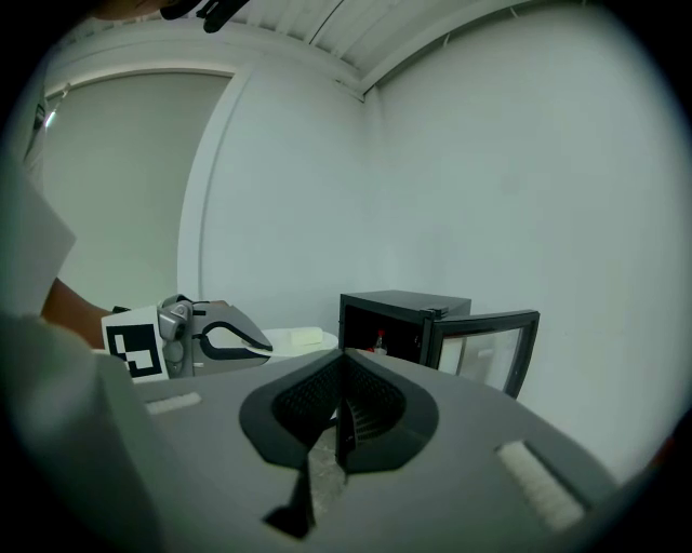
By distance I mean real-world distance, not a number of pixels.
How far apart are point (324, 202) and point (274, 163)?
0.890 ft

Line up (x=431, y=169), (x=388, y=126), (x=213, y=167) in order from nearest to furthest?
1. (x=213, y=167)
2. (x=431, y=169)
3. (x=388, y=126)

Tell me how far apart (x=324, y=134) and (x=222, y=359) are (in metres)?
0.96

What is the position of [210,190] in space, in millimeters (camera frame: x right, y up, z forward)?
(-476, 290, 431)

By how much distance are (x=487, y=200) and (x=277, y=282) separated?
827mm

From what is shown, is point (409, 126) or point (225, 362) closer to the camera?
point (225, 362)

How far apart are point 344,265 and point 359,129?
0.84m

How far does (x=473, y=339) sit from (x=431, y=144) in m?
0.80

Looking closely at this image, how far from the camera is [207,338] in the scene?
0.16 meters

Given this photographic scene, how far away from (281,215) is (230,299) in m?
0.36

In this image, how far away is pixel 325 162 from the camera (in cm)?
68.7

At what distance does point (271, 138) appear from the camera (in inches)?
21.02

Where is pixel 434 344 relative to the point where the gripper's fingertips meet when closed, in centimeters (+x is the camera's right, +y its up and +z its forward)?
(16.0, -7.1, 15.2)

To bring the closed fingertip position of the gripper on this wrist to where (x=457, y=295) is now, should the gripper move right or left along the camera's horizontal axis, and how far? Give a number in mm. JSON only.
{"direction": "right", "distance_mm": 432}

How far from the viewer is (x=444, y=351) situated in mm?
259

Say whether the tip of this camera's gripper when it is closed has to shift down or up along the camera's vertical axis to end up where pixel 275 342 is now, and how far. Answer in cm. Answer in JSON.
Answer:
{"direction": "down", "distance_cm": 4.7}

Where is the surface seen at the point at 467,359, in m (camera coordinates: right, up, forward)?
(0.258, -0.183, 0.283)

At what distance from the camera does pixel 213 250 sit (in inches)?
18.05

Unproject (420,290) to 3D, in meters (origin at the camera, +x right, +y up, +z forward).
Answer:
(0.321, -0.070, 0.690)

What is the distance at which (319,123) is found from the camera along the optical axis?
2.132ft

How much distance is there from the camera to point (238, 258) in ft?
1.67

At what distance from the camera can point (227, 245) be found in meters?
0.49

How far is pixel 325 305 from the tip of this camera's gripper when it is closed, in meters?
0.63

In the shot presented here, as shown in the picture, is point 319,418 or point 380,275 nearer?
point 319,418

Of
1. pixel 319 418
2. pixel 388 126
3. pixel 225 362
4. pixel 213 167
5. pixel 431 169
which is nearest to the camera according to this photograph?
pixel 319 418

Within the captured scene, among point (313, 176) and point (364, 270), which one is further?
point (364, 270)

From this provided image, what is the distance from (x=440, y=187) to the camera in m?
0.58
